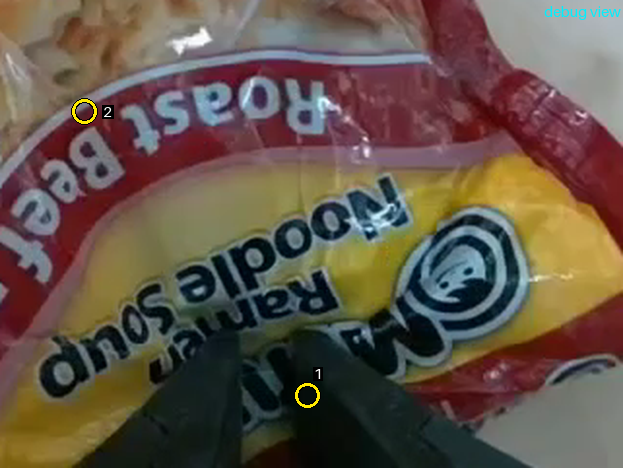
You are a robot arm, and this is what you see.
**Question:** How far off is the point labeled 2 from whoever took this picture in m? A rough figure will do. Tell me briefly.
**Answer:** In camera coordinates, the point labeled 2 has a depth of 0.09 metres.

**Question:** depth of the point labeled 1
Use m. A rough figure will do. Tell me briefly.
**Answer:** The range from the camera to the point labeled 1 is 0.09 metres.

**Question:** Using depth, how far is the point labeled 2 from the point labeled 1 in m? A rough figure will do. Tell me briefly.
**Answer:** The estimated distance from the point labeled 1 to the point labeled 2 is 0.05 metres.

